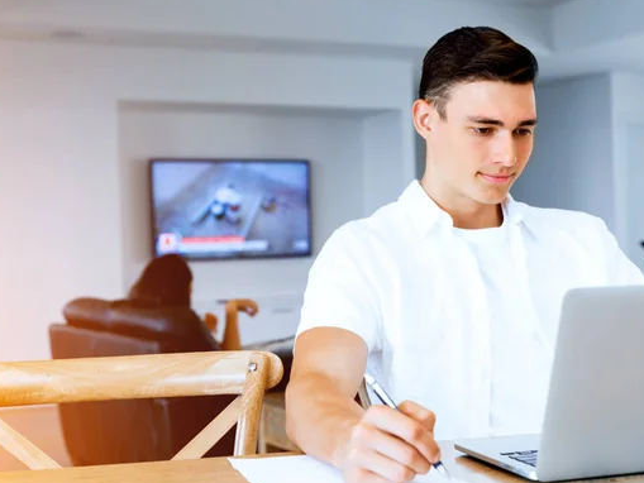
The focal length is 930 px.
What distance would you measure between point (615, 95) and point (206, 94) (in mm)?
3516

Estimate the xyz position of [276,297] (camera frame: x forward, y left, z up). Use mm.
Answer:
(7291, 355, -439)

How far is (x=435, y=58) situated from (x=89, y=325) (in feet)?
9.08

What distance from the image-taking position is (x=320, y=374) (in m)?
1.21

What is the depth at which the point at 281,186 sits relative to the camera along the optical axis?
7381 mm

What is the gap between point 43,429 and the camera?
5.17m

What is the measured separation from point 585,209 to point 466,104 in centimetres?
710

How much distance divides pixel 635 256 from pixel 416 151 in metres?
2.18

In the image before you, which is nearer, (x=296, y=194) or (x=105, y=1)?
(x=105, y=1)

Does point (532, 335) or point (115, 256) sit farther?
point (115, 256)

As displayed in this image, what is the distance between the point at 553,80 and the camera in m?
8.14

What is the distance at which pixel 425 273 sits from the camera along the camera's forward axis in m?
1.39

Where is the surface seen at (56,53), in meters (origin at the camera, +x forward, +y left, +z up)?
(6.10, 1.74, 1.23)

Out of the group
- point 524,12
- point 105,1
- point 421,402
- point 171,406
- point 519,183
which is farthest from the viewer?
point 519,183

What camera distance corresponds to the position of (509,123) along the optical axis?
1.36 meters

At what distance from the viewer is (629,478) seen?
0.90m

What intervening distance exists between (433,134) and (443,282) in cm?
24

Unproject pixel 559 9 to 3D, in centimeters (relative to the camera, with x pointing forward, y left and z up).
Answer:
(684, -174, 170)

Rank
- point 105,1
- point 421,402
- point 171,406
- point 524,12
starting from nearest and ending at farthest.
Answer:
point 421,402, point 171,406, point 105,1, point 524,12

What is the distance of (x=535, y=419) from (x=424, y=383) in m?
0.17

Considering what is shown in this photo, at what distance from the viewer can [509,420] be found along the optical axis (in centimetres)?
136

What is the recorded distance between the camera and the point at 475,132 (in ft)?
4.51

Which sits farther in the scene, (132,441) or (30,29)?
(30,29)
